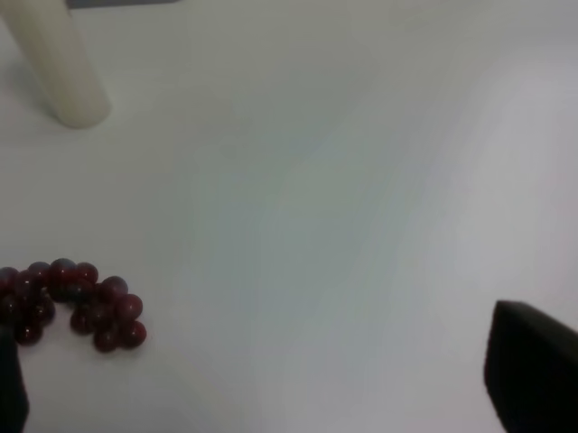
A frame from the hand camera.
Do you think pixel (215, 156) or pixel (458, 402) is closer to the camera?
pixel (458, 402)
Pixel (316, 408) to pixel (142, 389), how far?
11.5 cm
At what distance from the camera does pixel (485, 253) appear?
40.2 cm
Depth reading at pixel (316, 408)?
35.0 cm
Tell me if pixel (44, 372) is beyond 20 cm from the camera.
yes
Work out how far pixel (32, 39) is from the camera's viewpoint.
41.5 cm
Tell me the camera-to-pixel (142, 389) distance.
36.5 cm
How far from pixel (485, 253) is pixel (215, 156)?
23.0 cm
